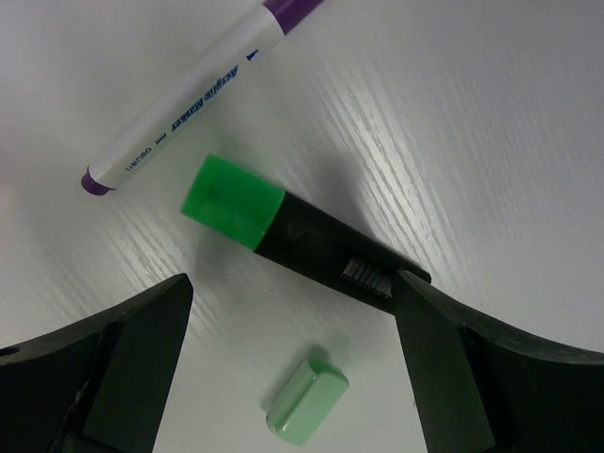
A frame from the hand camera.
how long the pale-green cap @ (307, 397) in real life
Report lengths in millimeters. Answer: roughly 42 mm
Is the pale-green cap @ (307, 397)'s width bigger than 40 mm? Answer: no
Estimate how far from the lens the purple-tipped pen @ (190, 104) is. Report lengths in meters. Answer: roughly 0.133 m
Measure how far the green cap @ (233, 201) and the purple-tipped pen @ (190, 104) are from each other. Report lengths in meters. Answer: roughly 0.038 m
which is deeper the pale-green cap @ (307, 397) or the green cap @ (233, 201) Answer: the pale-green cap
